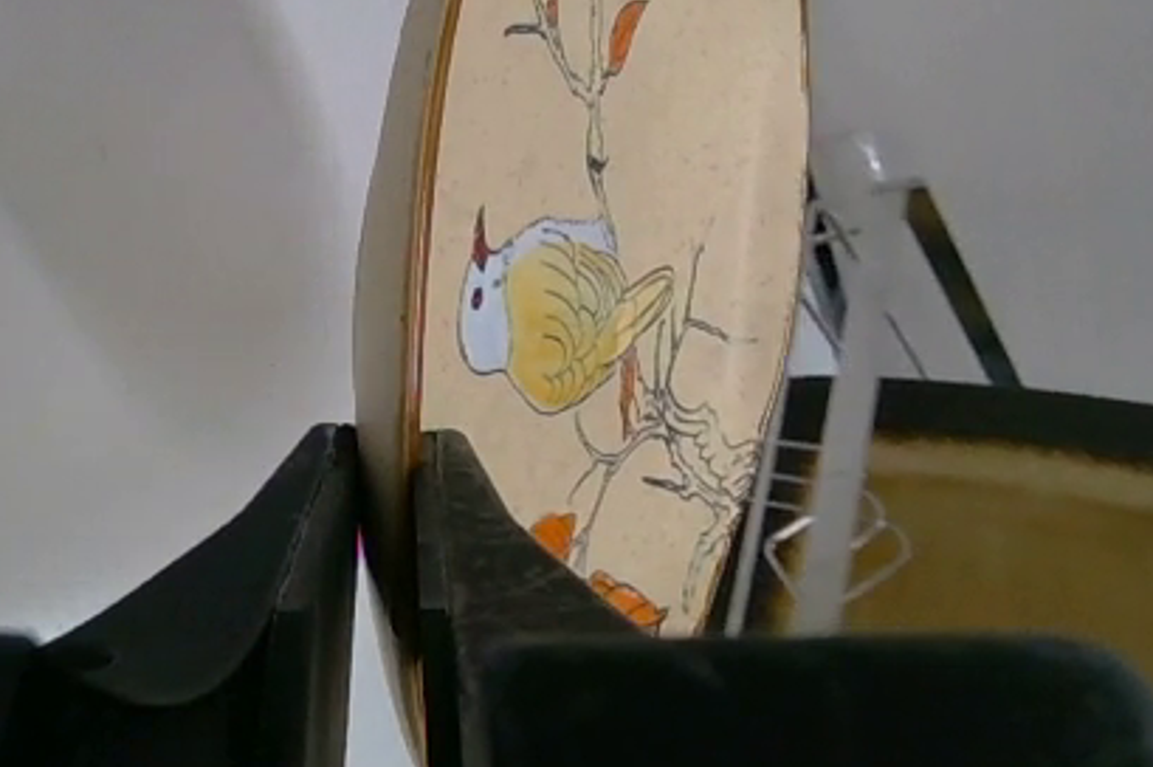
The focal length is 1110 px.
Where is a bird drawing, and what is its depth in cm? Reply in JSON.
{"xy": [556, 317], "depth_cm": 18.5}
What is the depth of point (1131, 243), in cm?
54.6
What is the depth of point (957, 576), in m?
0.405
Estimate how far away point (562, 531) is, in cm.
19.3
